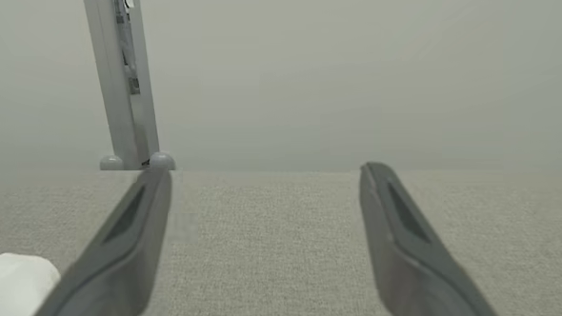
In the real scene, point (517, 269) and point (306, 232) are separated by 0.140m, point to point.
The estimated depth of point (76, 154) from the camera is 0.733m.
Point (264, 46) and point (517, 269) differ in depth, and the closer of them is point (517, 269).
